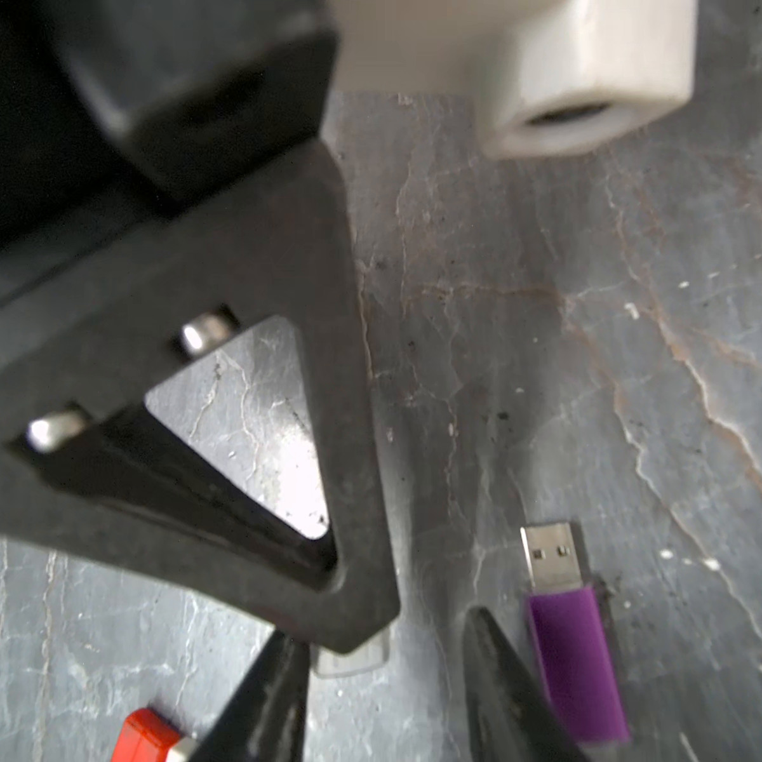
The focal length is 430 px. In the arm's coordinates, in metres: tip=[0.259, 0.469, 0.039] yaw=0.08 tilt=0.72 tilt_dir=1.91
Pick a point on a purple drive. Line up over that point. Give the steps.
Purple drive: at (575, 659)
Spot straight below the gripper: (397, 625)
Gap right in the image ≈ 0.039 m
Gap up in the image ≈ -0.009 m
Image right, in the arm's axes = (cos(yaw), sin(yaw)) = (cos(0.08), sin(0.08)) = (0.997, 0.080)
Image up, in the arm's axes = (-sin(yaw), cos(yaw)) = (-0.080, 0.997)
Move = gap right · image right + gap up · image up = 0.039 · (0.997, 0.080) + (-0.009) · (-0.080, 0.997) = (0.040, -0.006) m
New position = tip + move = (0.259, 0.469) + (0.040, -0.006) = (0.299, 0.463) m
Distance to move = √(0.040² + (-0.006)²) = 0.040 m
Lined up already (within 0.02 m)? 0.040 ≥ 0.02, so no
